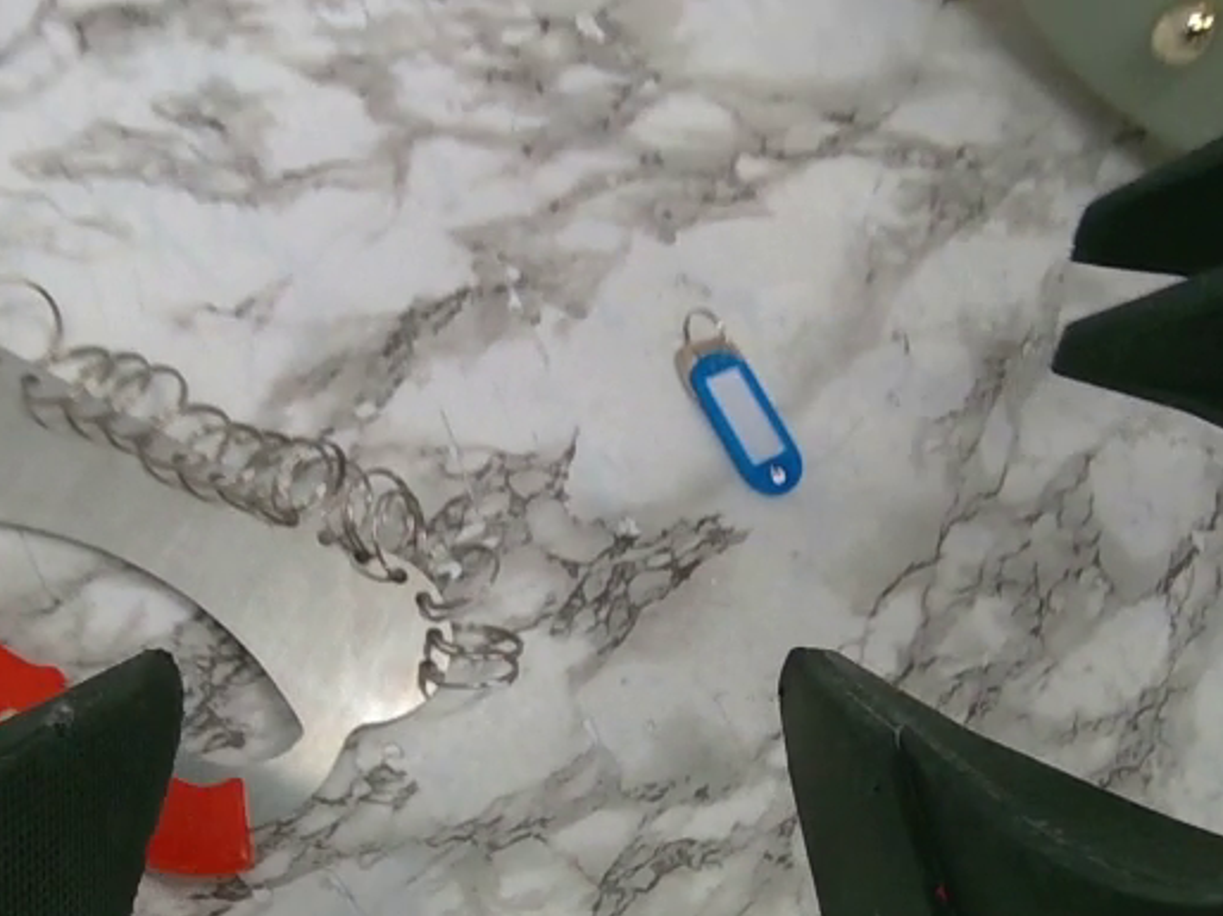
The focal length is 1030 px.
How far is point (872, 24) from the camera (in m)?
0.403
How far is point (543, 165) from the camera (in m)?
0.325
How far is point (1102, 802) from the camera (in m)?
0.089
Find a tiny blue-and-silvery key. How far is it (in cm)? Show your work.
Position in the image: (719, 381)
Opposite edges: (685, 321), (787, 490)
Size in the image = √((787 − 685)² + (490 − 321)²) = 197 px
Physical size ≈ 6.2 cm
Depth = focal length × physical size ÷ size in the image = 1030 × 6.2 ÷ 197 = 32.4 cm
